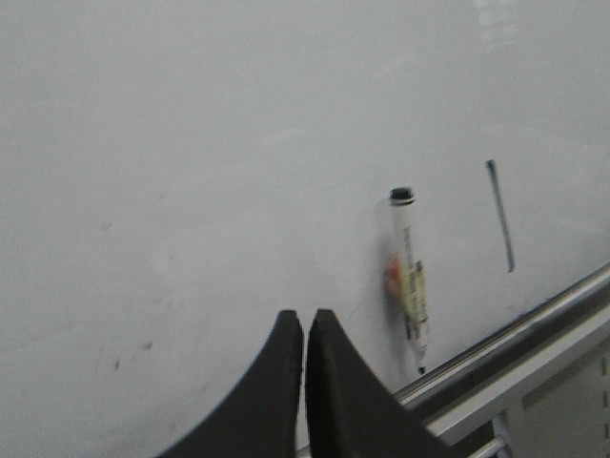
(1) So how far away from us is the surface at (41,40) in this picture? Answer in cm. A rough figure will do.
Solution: Somewhere near 21 cm.
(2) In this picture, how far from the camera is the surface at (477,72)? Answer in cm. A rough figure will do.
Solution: Approximately 33 cm.
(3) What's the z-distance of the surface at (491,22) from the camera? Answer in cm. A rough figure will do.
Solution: Depth: 33 cm.
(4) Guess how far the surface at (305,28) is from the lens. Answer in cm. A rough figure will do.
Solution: Approximately 27 cm.
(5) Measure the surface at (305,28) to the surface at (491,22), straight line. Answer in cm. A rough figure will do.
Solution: About 15 cm, straight-line.
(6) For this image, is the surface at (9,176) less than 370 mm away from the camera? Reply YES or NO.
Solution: YES.
